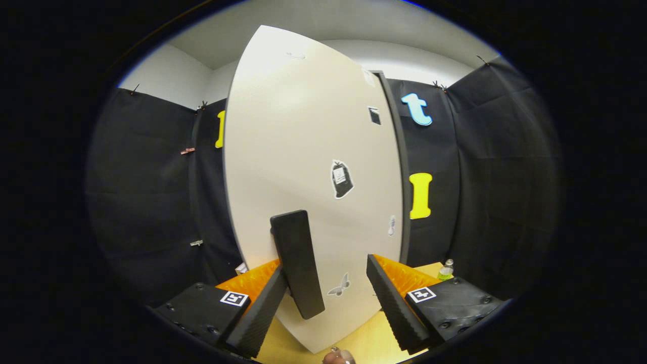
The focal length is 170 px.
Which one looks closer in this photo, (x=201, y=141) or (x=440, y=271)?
(x=440, y=271)

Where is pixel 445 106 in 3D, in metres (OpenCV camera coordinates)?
(0.823, -0.659, 0.793)

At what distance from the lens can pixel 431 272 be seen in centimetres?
63.8

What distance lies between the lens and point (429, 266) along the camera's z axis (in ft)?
2.292

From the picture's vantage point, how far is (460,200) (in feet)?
2.742

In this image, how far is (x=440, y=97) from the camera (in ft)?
2.599

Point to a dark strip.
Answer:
(404,167)

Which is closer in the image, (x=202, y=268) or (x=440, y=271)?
(x=440, y=271)

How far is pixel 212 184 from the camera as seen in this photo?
2.731 ft

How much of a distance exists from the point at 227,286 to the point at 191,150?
1156 mm

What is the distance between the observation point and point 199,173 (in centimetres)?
82.9

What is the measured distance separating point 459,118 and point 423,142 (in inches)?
15.66

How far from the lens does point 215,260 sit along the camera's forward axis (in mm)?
849

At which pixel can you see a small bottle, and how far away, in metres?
[446,269], 0.466 metres

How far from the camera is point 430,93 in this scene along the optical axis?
79.8 centimetres

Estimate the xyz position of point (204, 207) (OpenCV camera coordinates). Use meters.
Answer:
(-0.782, 0.134, 0.842)

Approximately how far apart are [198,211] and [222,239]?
265 mm

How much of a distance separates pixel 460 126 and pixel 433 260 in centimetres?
107.5

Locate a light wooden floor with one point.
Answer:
(374, 338)
